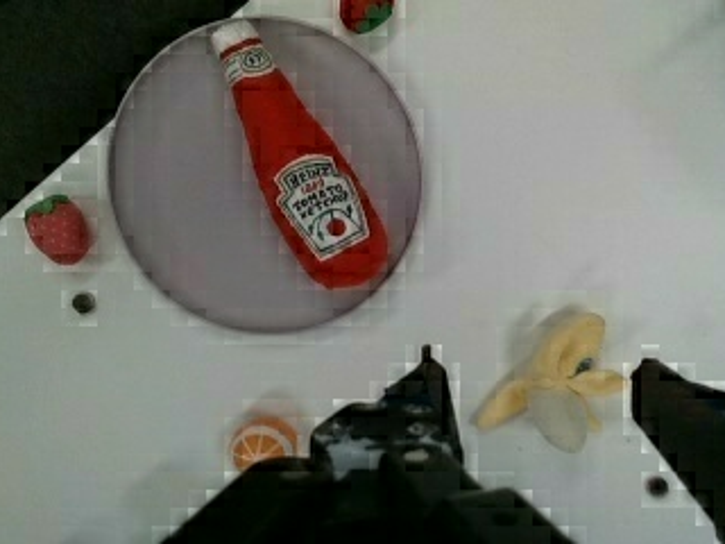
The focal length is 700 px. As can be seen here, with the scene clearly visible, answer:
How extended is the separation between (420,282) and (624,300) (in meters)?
0.168

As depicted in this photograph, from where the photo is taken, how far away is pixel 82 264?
22.15 inches

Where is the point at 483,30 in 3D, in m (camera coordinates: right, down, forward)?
(0.098, -0.195, 0.559)

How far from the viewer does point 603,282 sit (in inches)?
22.07

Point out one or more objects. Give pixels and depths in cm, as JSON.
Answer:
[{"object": "banana", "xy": [549, 379], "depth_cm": 55.6}]

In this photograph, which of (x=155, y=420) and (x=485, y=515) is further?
(x=155, y=420)

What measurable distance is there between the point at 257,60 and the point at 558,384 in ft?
1.127

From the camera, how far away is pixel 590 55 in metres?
0.560

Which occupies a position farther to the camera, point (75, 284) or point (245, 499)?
point (75, 284)

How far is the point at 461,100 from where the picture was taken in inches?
22.06

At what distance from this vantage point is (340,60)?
0.556 m

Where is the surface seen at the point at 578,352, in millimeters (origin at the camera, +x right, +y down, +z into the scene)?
(175, 65, 556)

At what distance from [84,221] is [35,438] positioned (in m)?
0.174

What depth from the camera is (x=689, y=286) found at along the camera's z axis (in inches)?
21.99

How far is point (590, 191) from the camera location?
560 mm

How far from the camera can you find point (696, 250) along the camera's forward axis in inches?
22.01

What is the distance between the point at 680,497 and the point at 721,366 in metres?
0.112

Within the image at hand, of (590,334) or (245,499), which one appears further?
(590,334)
